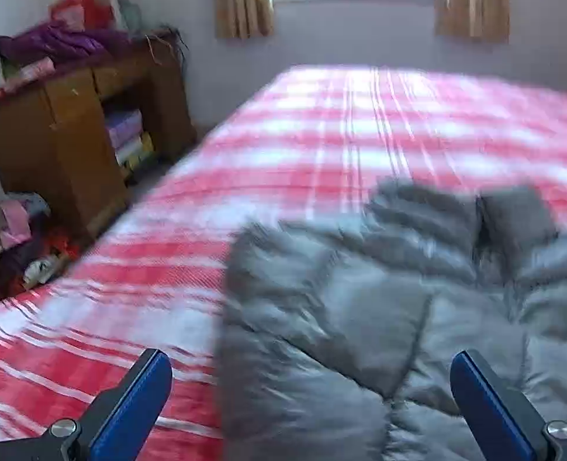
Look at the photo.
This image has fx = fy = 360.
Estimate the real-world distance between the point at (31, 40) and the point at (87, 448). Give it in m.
approximately 1.641 m
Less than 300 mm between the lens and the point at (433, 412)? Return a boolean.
true
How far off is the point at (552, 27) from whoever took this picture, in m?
approximately 1.339 m
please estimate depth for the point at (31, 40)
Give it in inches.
approximately 41.6 in
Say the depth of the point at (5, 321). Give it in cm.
approximately 30.8 cm
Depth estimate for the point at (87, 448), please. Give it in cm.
approximately 6.2 cm
